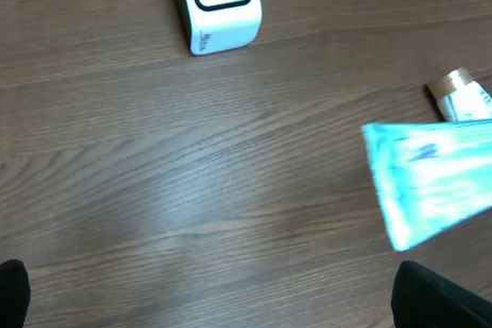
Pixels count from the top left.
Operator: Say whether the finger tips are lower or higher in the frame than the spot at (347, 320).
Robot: Higher.
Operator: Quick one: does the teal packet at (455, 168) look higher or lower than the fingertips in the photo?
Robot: Higher.
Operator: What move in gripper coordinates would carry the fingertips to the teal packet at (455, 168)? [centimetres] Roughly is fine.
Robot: Right: 17 cm; down: 4 cm; forward: 14 cm.
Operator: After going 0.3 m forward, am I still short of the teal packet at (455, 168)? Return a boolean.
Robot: False
